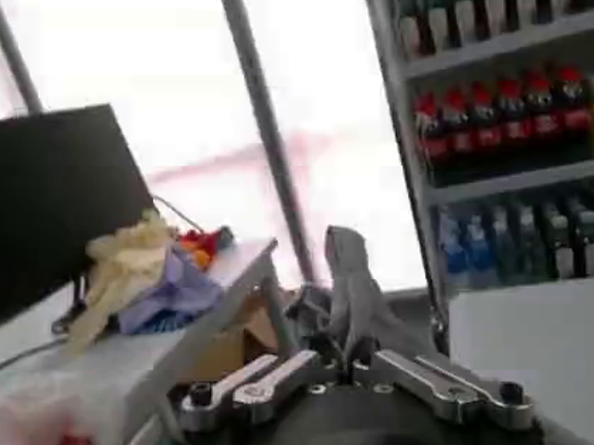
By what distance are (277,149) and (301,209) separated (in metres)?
0.303

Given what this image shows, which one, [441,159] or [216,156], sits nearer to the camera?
[441,159]

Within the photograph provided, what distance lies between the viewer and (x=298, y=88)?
2.039m

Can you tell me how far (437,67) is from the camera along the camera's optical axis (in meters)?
1.245

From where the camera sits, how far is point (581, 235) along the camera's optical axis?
1263 millimetres

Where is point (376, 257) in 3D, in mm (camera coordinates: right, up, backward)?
(375, -164, -2192)

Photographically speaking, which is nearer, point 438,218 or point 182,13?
point 438,218

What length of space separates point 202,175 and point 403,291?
1.127 m

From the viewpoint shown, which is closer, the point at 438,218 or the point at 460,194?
the point at 460,194

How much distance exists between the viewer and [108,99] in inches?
92.07

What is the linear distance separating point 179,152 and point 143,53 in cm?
47.7

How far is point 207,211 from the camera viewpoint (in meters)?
2.385

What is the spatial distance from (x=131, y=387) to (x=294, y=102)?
163.7 cm

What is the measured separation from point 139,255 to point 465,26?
990 millimetres

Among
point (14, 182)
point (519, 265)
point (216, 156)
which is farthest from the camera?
point (216, 156)

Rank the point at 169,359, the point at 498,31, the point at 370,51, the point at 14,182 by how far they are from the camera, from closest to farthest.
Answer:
the point at 169,359 < the point at 14,182 < the point at 498,31 < the point at 370,51

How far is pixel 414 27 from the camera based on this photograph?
4.084 ft

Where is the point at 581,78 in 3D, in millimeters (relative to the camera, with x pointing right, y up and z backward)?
(736, 371, -1179)

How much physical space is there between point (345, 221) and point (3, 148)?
1.559 meters

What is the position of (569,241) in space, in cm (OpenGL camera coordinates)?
(76.3, -5.4, -127.8)

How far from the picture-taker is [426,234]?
1.282m

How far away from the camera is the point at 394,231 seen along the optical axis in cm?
212.3

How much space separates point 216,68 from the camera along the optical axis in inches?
83.41
